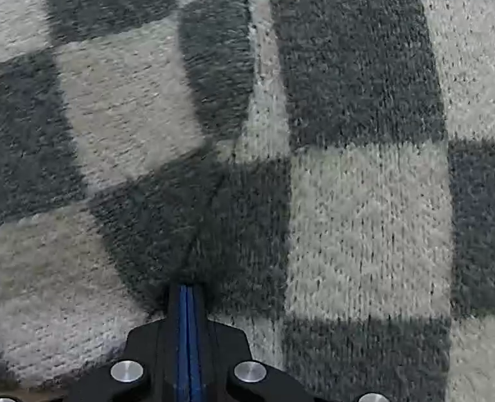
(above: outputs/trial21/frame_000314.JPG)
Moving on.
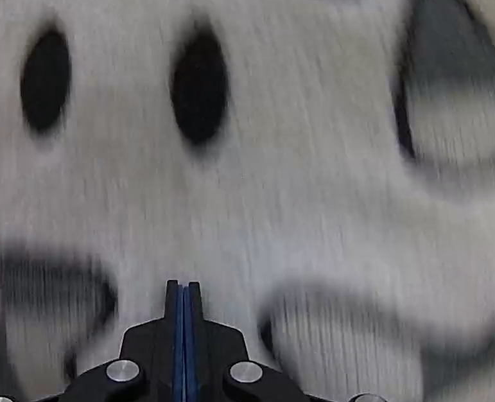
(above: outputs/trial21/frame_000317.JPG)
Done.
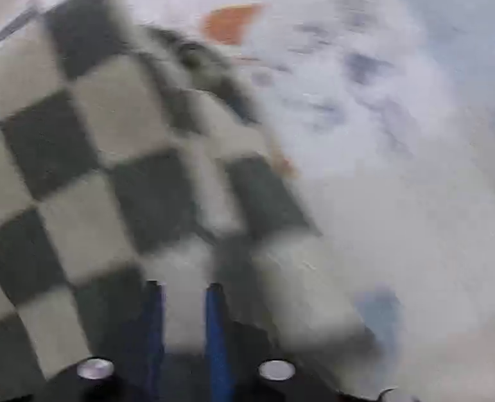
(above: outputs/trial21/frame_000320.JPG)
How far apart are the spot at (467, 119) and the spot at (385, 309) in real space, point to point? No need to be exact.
138 millimetres
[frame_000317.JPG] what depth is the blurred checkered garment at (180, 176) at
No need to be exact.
140 millimetres
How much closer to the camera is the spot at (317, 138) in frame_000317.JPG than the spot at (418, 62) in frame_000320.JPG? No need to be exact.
125 millimetres
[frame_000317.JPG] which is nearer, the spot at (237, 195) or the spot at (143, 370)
the spot at (143, 370)
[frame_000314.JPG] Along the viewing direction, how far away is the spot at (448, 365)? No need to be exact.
104 millimetres
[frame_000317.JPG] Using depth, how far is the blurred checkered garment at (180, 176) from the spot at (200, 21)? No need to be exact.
58 millimetres
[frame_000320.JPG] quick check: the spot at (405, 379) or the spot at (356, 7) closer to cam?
the spot at (405, 379)
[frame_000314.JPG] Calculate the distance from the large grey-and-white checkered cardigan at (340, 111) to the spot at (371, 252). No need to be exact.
42 millimetres
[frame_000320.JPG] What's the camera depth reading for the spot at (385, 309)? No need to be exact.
226 millimetres
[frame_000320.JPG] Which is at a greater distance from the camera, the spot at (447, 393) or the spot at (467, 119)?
the spot at (467, 119)
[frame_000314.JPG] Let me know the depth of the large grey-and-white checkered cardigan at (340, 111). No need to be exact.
116 millimetres
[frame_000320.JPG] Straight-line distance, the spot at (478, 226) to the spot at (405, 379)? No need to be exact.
103 millimetres
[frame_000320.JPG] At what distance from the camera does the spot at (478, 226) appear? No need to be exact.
224 millimetres
